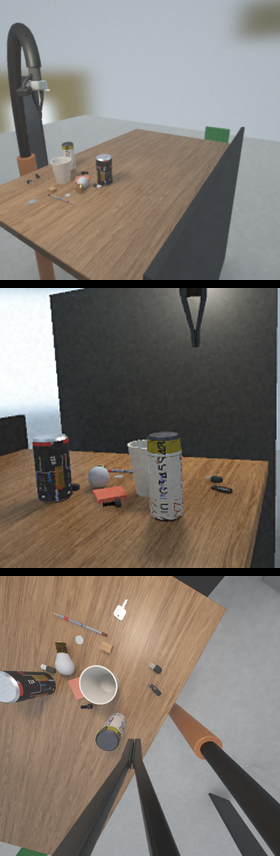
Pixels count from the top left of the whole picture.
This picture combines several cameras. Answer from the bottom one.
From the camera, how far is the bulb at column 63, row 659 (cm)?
31.1 centimetres.
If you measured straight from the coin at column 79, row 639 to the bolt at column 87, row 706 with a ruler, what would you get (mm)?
178 millimetres.
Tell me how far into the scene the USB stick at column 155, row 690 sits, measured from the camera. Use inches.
14.2 inches.
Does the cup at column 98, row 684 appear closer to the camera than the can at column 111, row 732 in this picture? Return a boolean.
False
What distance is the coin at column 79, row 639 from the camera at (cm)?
32.9 centimetres.
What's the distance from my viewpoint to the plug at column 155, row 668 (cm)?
33.8 centimetres.
